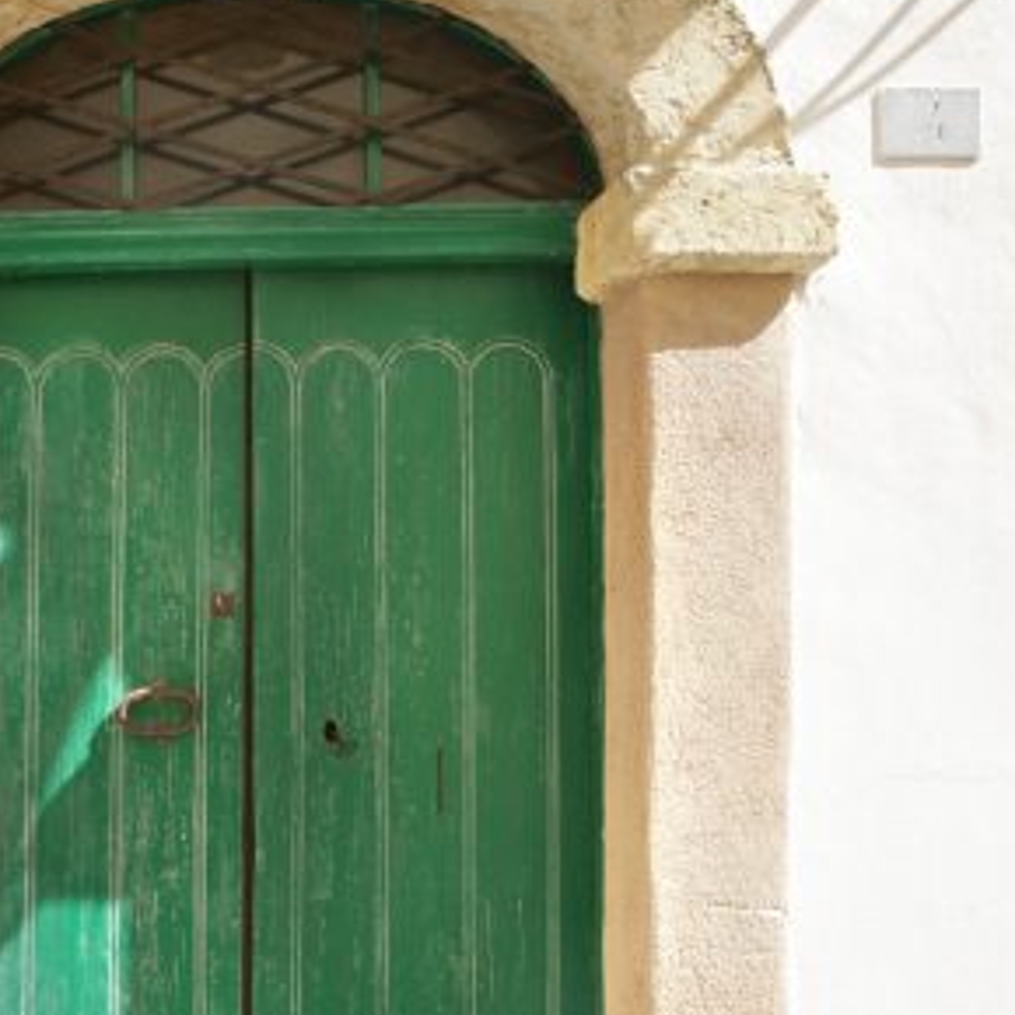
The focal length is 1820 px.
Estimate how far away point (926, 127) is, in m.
3.338
